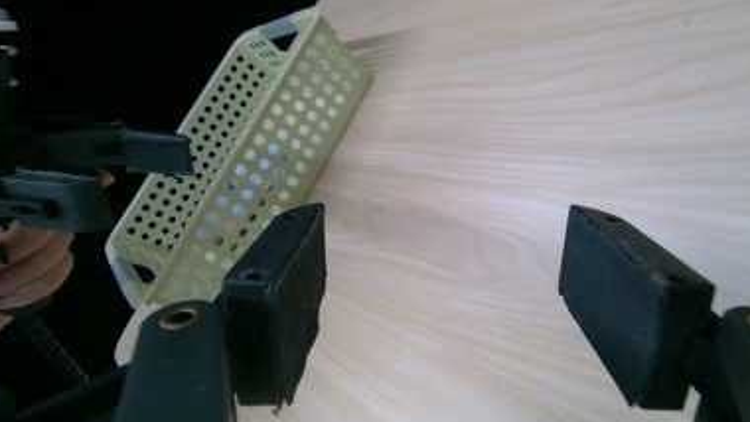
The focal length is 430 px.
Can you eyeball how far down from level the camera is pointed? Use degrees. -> 37
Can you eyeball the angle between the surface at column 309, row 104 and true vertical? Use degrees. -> 2
